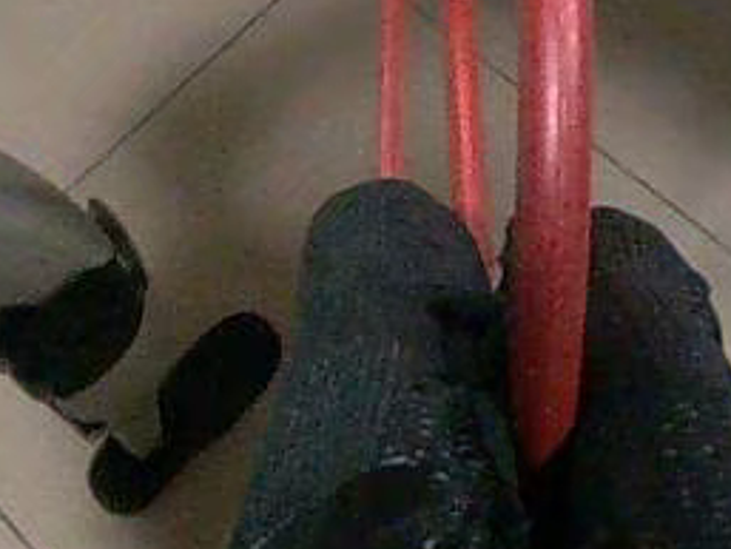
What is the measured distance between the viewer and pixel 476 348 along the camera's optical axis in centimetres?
7.0

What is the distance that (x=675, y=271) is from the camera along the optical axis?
80 millimetres

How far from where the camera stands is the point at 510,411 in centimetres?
6.9

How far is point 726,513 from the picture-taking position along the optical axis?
0.062 m

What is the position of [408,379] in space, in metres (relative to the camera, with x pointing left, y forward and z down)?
(-0.002, 0.067, 0.006)

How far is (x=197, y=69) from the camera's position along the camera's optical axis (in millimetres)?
1014

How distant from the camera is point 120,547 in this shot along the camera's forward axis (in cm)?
90.7

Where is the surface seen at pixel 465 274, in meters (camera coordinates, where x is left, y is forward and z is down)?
(-0.007, 0.078, 0.000)

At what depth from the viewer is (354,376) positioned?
6.8cm

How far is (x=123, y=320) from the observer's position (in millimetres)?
644

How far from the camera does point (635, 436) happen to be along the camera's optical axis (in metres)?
0.066

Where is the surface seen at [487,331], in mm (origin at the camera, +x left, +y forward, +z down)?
(-8, 72, 3)
